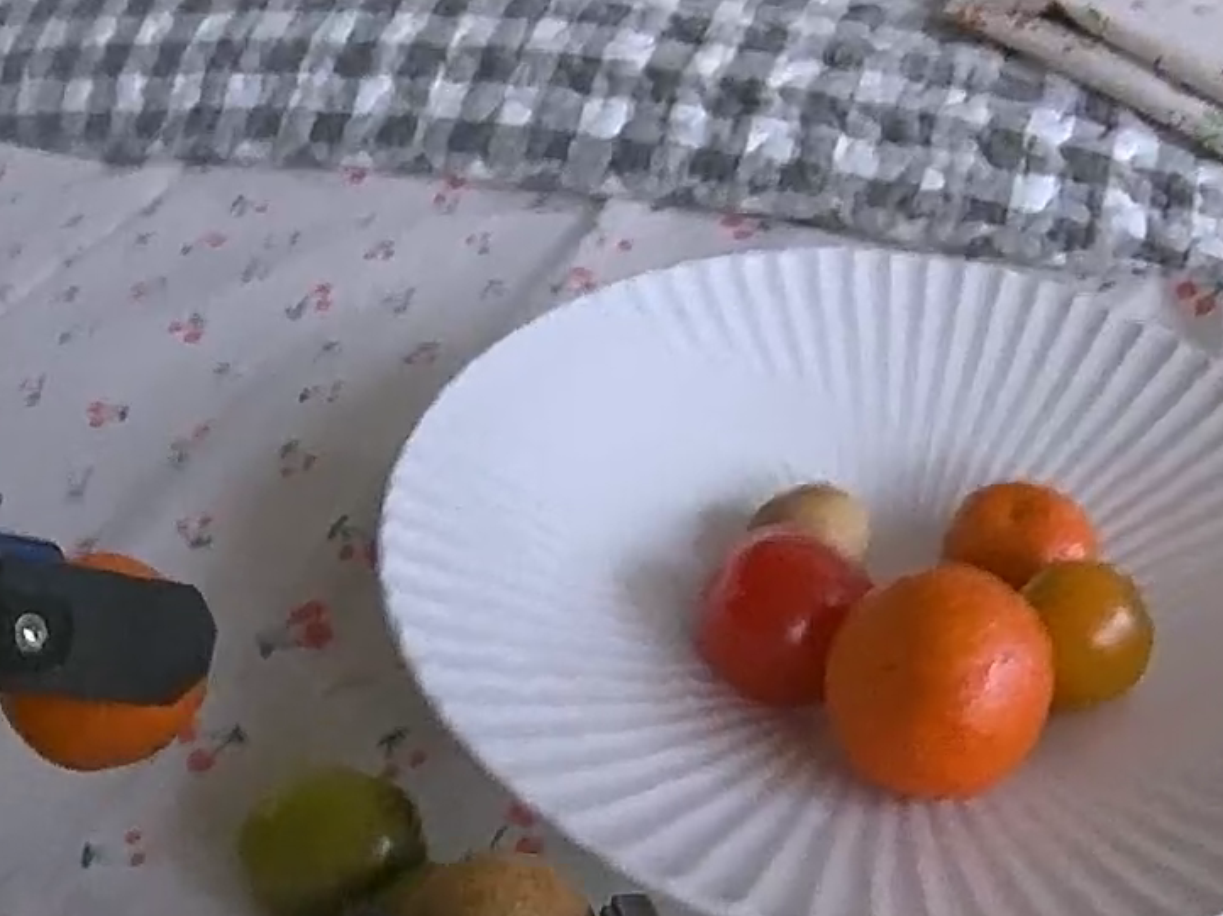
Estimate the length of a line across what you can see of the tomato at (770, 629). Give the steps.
Physical size: about 3.4 cm
Edge pixels: (741, 696), (812, 537)
Size in pixels = sqrt((812 - 741)^2 + (696 - 537)^2) = 174 px
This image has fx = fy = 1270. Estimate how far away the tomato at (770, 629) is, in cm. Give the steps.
Distance = focal length * physical size / size in pixels = 1270 * 3.4 / 174 = 24.8 cm
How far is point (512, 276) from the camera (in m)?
0.398
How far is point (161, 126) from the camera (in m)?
0.494
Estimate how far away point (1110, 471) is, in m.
0.278
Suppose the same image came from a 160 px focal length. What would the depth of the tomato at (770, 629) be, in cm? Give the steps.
Distance = focal length * physical size / size in pixels = 160 * 3.4 / 174 = 3.1 cm
